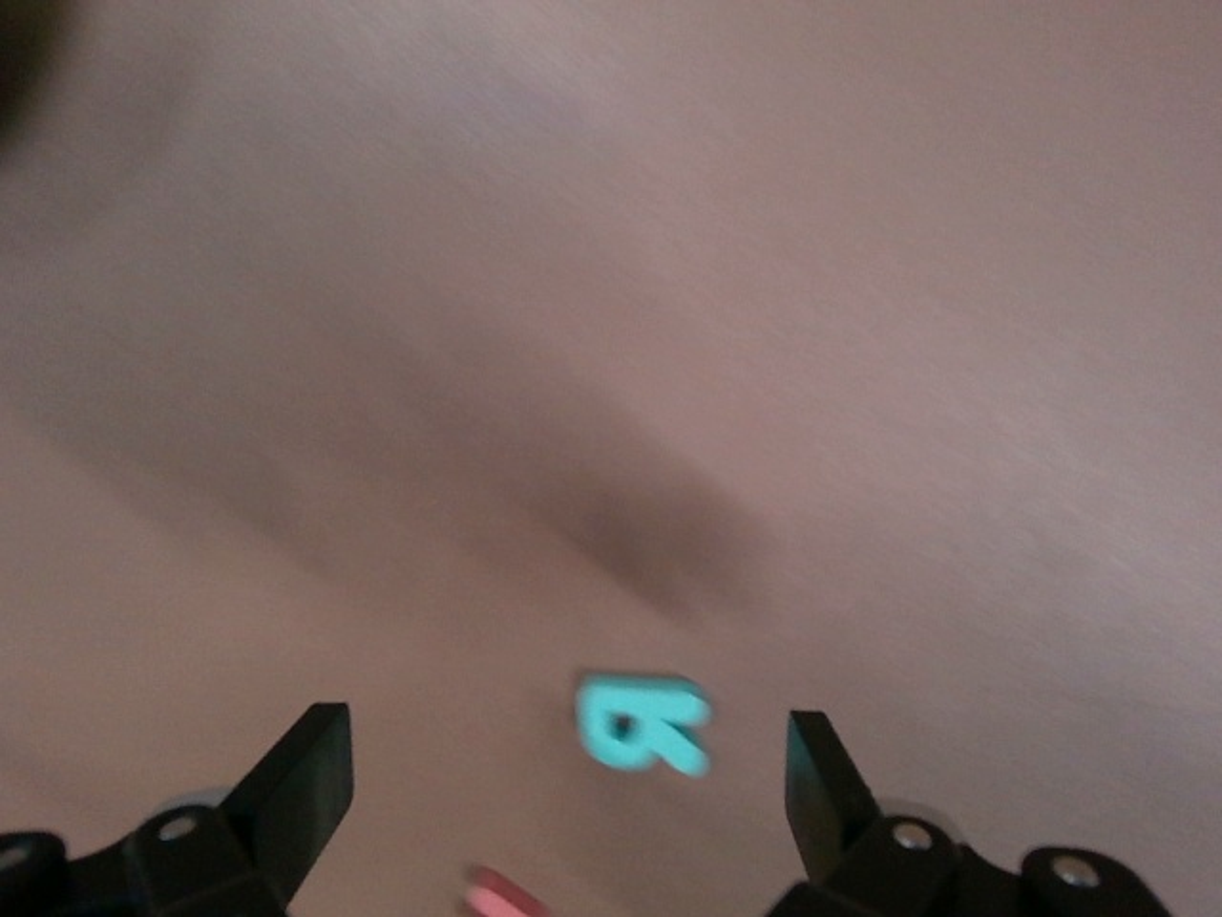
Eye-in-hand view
The physical width of the small teal letter comes out to 3.4 cm.
The small teal letter sits 21.2 cm from the camera.
